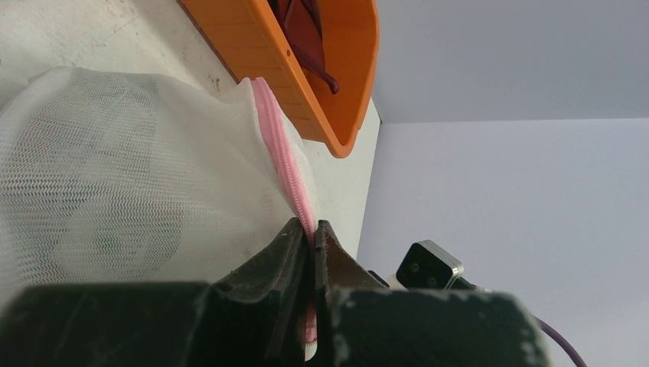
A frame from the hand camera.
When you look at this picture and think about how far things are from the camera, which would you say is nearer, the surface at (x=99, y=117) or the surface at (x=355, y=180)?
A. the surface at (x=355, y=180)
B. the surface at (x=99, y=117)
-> B. the surface at (x=99, y=117)
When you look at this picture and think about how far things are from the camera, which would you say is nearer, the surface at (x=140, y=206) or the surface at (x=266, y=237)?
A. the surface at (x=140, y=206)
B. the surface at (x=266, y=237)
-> B. the surface at (x=266, y=237)
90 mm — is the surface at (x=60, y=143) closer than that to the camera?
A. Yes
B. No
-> B. No
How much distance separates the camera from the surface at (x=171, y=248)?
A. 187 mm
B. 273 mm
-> A. 187 mm
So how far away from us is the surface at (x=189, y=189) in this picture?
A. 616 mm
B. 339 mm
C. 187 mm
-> C. 187 mm
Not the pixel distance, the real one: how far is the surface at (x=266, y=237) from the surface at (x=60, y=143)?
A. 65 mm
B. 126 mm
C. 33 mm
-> B. 126 mm
